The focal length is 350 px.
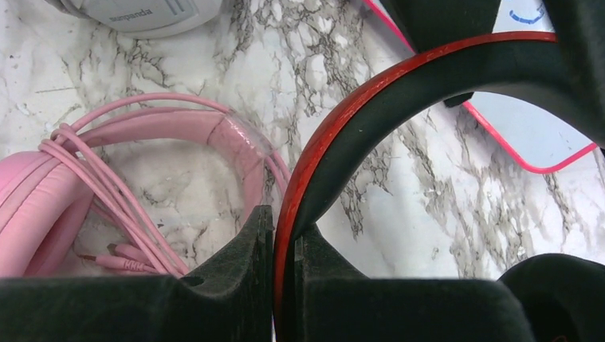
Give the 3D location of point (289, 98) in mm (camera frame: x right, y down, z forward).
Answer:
(-12, -70, 332)

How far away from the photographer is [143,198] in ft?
0.917

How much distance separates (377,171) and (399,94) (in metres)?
0.237

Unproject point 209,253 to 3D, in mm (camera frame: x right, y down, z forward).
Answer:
(-77, 67, 282)

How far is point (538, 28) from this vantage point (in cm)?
30.7

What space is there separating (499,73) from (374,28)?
11.65 inches

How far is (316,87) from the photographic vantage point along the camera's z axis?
1.122 feet

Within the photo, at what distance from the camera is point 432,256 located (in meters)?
0.333

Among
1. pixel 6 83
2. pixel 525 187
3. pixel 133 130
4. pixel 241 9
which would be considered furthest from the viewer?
pixel 525 187

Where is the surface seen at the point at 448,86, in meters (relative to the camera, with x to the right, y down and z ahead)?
(0.046, -0.026, 0.108)

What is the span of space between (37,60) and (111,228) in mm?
155

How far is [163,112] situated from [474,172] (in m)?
0.311

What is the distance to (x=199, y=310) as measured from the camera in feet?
0.123

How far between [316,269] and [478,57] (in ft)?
0.268

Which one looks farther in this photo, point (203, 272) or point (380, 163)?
point (380, 163)

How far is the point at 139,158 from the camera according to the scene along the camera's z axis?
28.5 centimetres

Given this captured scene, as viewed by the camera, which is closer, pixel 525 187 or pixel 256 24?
pixel 256 24

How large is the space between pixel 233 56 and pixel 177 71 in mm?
54

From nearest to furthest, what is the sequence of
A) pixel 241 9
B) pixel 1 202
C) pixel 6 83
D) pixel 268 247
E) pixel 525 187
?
1. pixel 268 247
2. pixel 1 202
3. pixel 6 83
4. pixel 241 9
5. pixel 525 187

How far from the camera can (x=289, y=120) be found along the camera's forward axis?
32.7 cm

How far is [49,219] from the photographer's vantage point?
0.599ft

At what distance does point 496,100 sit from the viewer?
337 mm

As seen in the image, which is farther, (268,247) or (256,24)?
(256,24)
